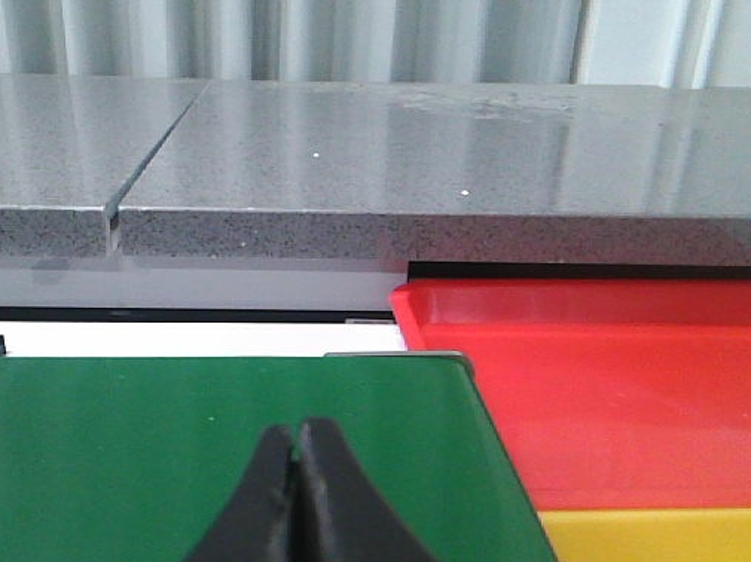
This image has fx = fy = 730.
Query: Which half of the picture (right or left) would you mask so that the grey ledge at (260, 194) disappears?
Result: Left
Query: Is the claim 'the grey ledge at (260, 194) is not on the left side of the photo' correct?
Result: No
